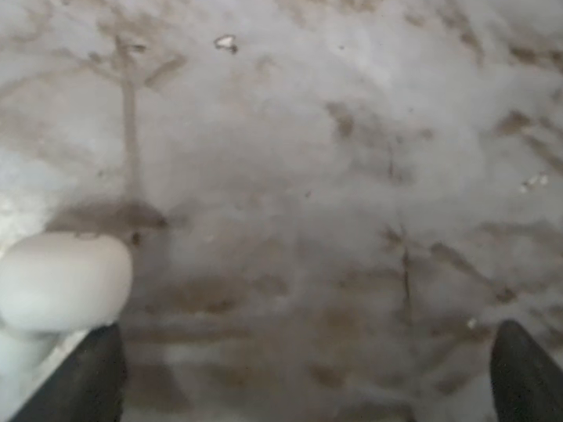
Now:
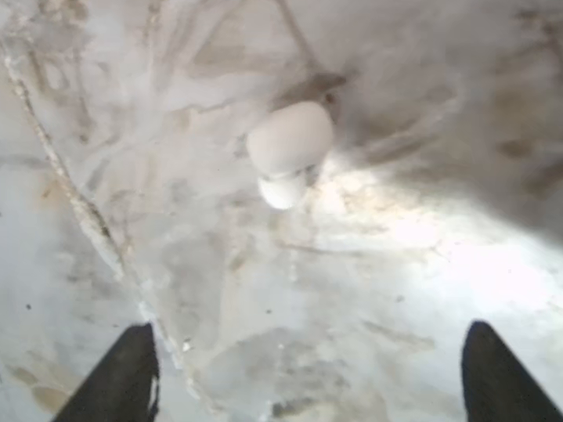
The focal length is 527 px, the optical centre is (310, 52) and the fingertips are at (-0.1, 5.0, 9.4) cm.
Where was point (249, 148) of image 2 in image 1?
out of view
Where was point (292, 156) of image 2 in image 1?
[63, 309]
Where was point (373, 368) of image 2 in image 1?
out of view
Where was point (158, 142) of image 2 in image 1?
out of view
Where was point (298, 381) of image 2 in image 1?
out of view
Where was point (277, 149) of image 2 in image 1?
[44, 291]
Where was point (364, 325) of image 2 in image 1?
out of view
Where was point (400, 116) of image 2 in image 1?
[216, 293]
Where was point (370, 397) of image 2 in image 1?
out of view
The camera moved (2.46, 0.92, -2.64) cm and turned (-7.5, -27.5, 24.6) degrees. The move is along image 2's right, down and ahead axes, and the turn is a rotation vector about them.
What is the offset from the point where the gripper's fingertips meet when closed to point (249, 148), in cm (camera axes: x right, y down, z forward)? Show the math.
Match in image 1: out of view, so can't triangulate
Estimated depth ≈ 13.9 cm
Right of the camera = (x - centre x) · depth / focal length = (249 - 310) · 13.9 / 527 = -1.6 cm
Down from the camera = (y - centre y) · depth / focal length = (148 - 52) · 13.9 / 527 = 2.5 cm
From the fingertips = (right, down, depth) - fingertips = (-1.6, 2.5, 13.9) - (-0.1, 5.0, 9.4) = (-1.5, -2.5, 4.5) cm
Is that point where the fingertips would close? no
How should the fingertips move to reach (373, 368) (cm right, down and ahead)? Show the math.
Match in image 1: out of view, so can't triangulate
Estimated depth ≈ 13.8 cm
Right of the camera ≈ 1.6 cm
Down from the camera ≈ 7.8 cm
From the fingertips = (right, down, depth) - fingertips = (1.6, 7.8, 13.8) - (-0.1, 5.0, 9.4) = (1.7, 2.8, 4.4) cm
Is that point where the fingertips would close? no
